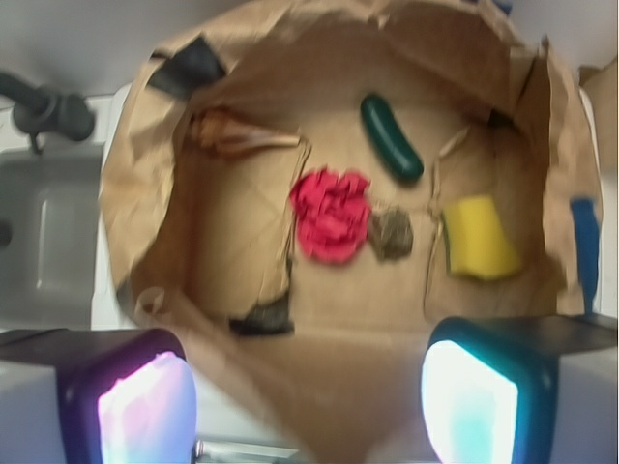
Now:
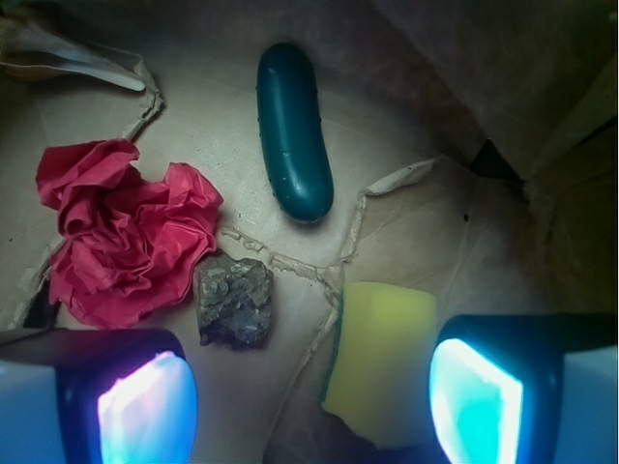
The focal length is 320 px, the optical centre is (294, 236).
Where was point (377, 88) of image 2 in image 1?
[423, 100]
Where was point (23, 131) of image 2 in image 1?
[235, 184]
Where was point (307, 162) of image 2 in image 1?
[405, 151]
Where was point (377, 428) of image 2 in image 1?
[485, 265]
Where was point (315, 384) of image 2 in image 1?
[443, 265]
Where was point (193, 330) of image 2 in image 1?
[369, 257]
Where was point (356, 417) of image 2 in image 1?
[472, 262]
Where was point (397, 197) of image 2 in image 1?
[453, 154]
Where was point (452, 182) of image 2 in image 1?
[480, 136]
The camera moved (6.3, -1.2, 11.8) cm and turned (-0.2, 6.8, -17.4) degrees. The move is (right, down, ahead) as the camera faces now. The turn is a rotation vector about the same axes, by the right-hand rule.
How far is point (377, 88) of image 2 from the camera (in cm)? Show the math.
Match in image 1: (423, 100)
Lens distortion: small
Without the rotation = (423, 100) rotated by (0.2, -6.8, 17.4) degrees = (414, 142)
Shift in y = 142 − 88 = 54 px
Pixels from centre = 142 − 236 = -94 px
Depth = (focal length × move down − pixels from centre × move ahead) ÷ shift = (320 × (-1.2) − (-94) × 11.8) ÷ 54 = (-384 − (-1109.2)) ÷ 54 = 725.2 ÷ 54 = 13.4 cm
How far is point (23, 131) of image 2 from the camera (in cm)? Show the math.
Match in image 1: (235, 184)
Lens distortion: too large to triangulate
Depth ≈ 13.6 cm
